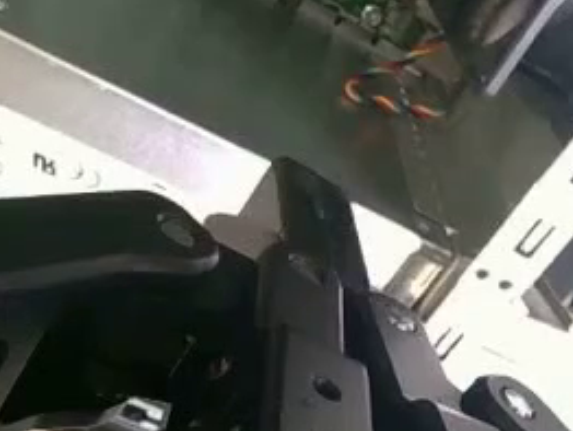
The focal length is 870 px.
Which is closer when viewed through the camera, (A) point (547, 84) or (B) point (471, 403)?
(B) point (471, 403)

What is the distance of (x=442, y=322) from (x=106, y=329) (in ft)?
0.455

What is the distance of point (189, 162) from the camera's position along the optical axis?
220mm

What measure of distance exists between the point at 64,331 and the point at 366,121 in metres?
0.194

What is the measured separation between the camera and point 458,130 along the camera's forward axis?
0.918 ft

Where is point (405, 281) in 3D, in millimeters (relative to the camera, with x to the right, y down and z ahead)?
(32, 18, 236)

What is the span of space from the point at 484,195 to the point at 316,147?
0.048m

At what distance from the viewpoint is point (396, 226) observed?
0.754 ft

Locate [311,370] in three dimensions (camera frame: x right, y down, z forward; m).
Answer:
(0.003, 0.017, 0.092)

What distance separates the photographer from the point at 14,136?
0.216 meters

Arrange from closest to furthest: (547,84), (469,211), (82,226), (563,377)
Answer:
(82,226) < (547,84) < (469,211) < (563,377)

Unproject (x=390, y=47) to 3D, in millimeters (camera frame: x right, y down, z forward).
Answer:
(42, -68, 351)

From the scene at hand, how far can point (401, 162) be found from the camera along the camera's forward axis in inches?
10.49

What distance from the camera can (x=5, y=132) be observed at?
0.215m

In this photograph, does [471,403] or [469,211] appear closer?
[471,403]

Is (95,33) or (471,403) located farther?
(95,33)

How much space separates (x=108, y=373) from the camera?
10.6 centimetres

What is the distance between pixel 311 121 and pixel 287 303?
0.503 ft

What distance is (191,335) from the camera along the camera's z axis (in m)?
0.111

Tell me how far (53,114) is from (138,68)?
0.026 m

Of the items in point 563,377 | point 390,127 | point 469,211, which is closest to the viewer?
point 469,211

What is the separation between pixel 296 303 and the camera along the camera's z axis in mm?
110

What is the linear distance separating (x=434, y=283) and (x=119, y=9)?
0.389 ft
